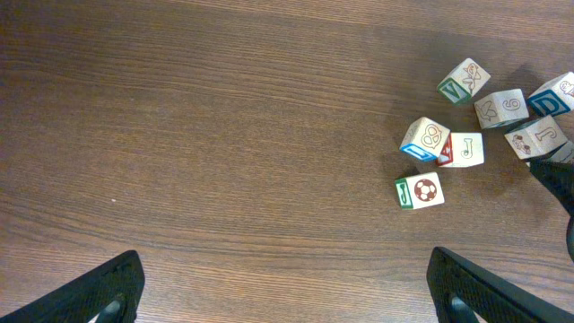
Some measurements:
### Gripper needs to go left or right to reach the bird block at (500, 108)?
My answer: right.

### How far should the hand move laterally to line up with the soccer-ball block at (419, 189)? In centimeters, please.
My estimate is 12.3 cm right.

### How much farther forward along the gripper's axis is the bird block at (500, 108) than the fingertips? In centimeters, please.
21.0 cm from the fingertips.

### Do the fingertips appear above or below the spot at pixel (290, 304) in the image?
In the image, the fingertips are above the spot at pixel (290, 304).

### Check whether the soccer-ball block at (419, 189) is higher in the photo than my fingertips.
Yes.

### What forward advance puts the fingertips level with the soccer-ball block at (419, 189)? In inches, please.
The soccer-ball block at (419, 189) is 6.4 in ahead.

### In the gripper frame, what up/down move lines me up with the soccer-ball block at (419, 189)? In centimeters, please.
You'd move 7.0 cm down.

